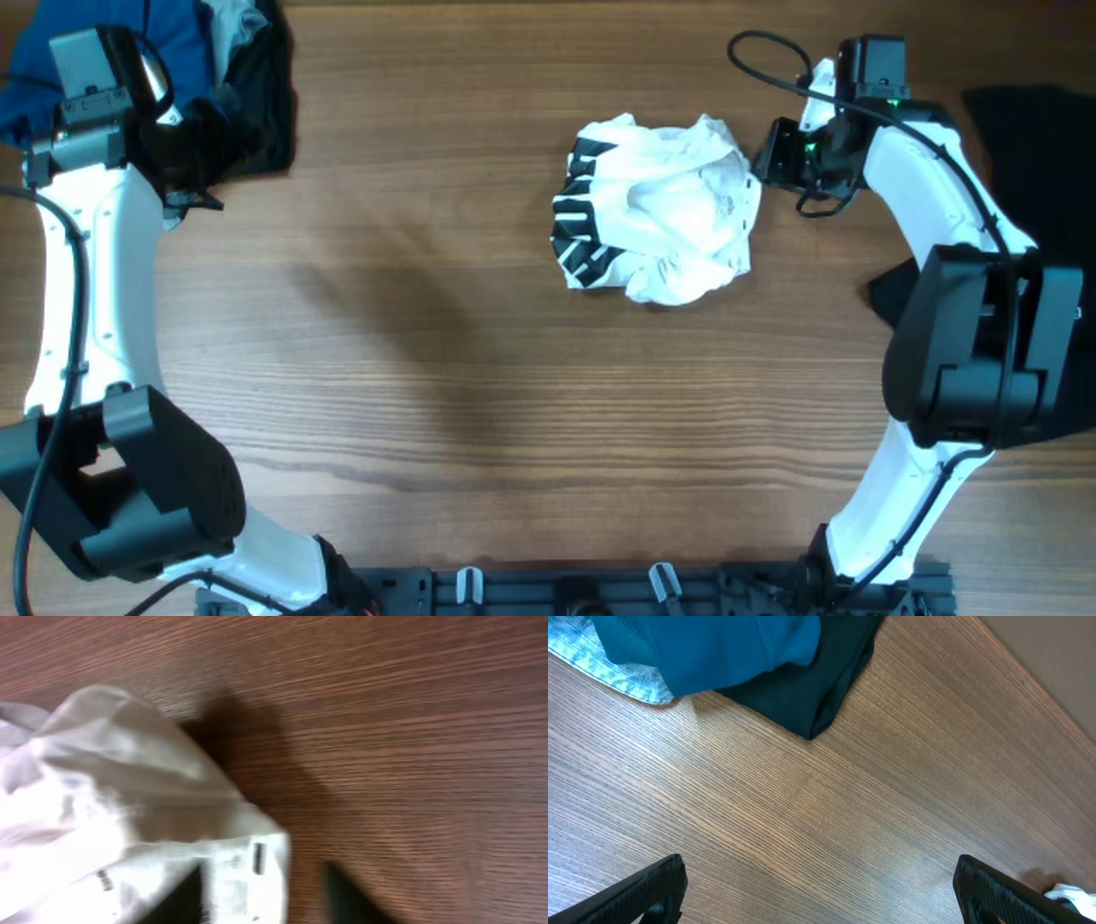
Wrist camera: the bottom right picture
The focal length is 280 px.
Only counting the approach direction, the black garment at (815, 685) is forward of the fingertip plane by 17 centimetres.
